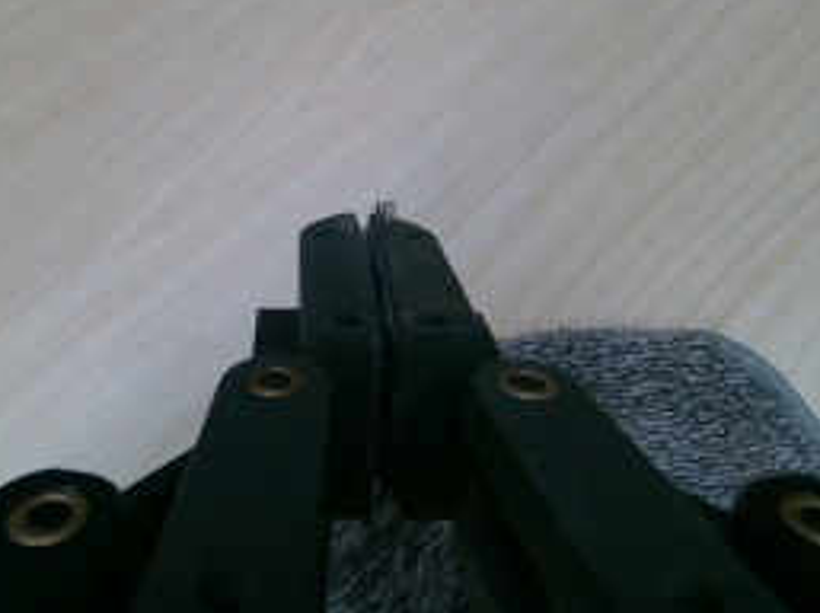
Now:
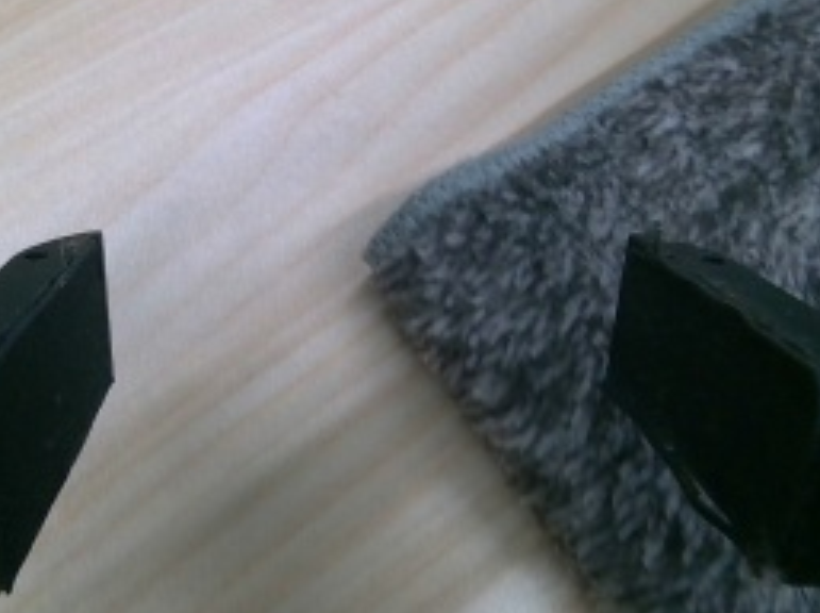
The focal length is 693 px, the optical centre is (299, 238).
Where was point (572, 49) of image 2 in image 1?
hidden
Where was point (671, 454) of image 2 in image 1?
on the gripper
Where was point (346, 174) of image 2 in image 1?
hidden
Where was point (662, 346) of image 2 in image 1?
on the gripper
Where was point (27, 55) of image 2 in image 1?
[14, 430]
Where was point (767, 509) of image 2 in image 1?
on the gripper
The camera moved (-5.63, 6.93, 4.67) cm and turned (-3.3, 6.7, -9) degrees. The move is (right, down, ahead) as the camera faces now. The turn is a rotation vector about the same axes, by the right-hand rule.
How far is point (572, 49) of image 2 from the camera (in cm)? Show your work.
Same point in image 1: hidden, so can't triangulate
Depth ~ 16.0 cm
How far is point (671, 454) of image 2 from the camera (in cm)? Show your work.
Same point in image 1: it moves with the camera, so can't triangulate
Depth ~ 8.3 cm
